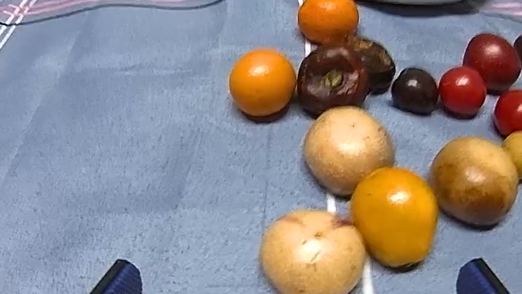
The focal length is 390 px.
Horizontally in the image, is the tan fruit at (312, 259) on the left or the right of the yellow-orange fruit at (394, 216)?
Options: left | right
left
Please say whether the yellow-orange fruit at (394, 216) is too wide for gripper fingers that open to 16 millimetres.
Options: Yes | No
Yes
